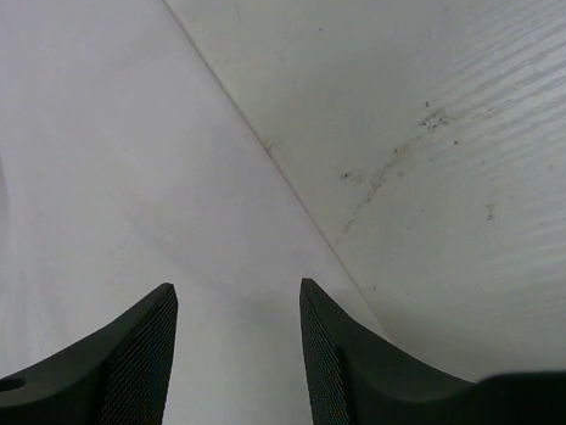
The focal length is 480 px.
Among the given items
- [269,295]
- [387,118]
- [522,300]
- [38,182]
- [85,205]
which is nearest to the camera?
[522,300]

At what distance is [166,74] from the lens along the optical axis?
22.1 centimetres

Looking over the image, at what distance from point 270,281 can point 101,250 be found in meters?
0.105

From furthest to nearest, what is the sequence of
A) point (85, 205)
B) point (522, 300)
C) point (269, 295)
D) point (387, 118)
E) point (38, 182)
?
point (38, 182) > point (85, 205) > point (269, 295) > point (387, 118) > point (522, 300)

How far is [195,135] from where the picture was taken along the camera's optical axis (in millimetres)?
213

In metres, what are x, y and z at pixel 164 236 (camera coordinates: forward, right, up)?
(0.224, -0.056, -0.012)

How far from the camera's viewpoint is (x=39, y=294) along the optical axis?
0.912 feet

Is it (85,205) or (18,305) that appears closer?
(85,205)

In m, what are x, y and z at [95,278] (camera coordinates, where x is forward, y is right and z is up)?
(0.251, -0.101, -0.035)

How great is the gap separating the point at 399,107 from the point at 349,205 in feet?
0.124

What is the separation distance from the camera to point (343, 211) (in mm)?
178

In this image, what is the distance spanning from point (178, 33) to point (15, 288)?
0.635 feet

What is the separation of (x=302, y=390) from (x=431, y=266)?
0.236 feet

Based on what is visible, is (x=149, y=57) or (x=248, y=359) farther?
(x=149, y=57)

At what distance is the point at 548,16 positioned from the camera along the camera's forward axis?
0.145 metres

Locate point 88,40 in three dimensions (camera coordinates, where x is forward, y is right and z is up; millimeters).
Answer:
(249, -103, 91)

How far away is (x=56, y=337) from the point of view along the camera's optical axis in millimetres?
271

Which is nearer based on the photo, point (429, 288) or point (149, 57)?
point (429, 288)

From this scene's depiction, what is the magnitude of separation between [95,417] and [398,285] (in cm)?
11.8

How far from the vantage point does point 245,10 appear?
0.198m

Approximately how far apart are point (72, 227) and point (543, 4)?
0.235 meters

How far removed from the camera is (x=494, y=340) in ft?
0.503

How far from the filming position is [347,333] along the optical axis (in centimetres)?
10.0
